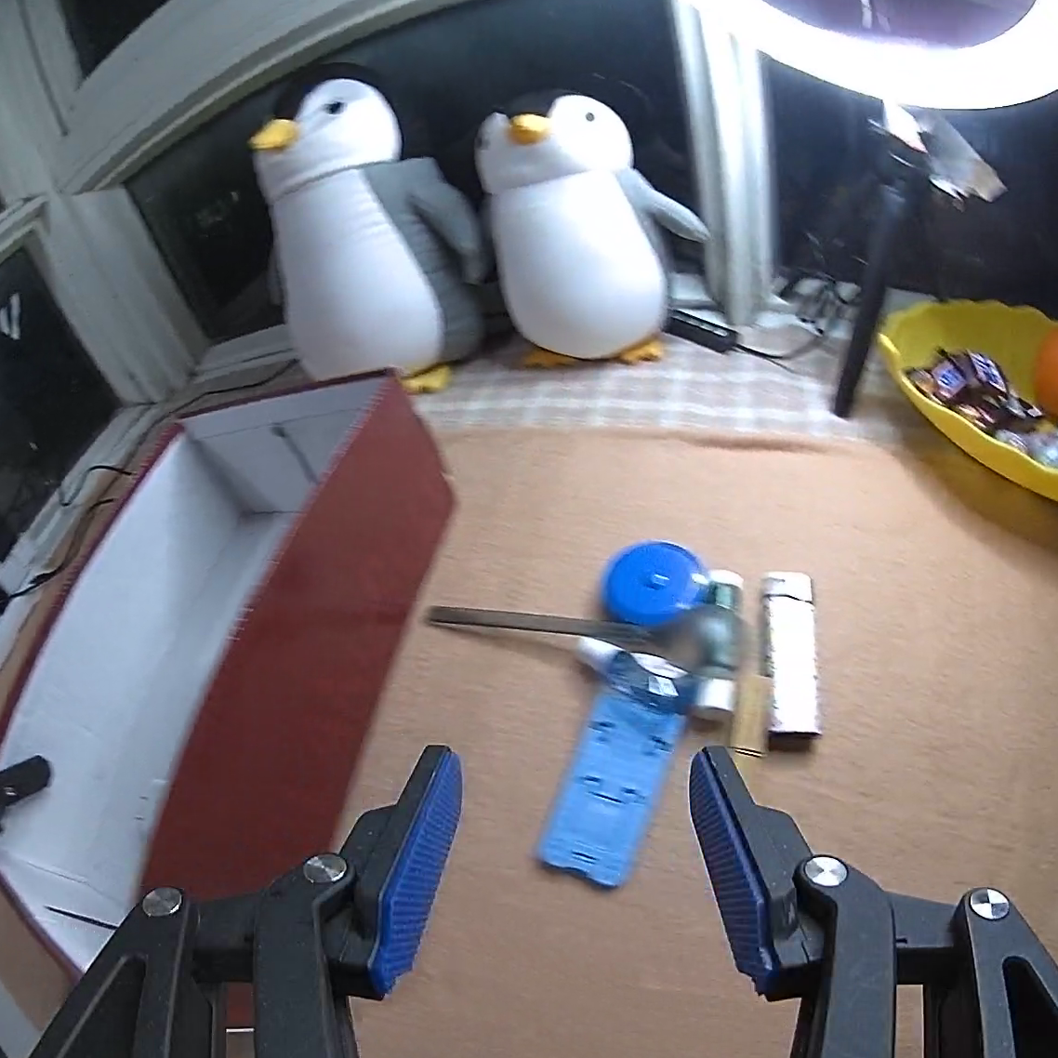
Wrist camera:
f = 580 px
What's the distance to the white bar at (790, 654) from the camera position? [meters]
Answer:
about 0.24 meters
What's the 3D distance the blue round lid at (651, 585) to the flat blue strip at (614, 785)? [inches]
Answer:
about 4 inches
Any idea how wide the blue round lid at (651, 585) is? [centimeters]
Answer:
about 5 centimeters
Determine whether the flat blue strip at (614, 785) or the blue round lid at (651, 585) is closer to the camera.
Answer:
the flat blue strip
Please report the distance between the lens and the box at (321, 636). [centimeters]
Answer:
about 23 centimeters
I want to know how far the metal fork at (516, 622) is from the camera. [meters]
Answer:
about 0.28 meters
